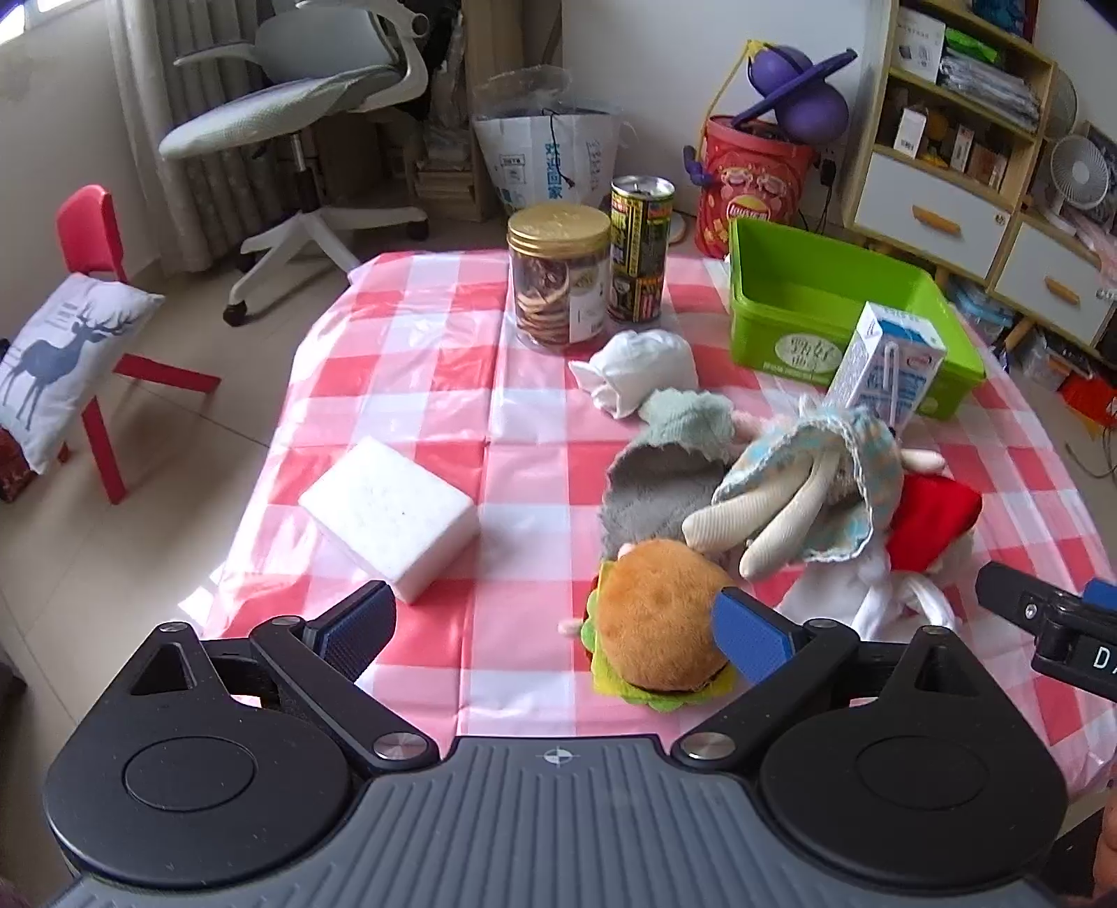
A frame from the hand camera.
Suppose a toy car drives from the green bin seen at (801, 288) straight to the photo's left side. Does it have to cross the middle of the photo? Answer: yes
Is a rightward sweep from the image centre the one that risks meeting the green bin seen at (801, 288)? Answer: yes
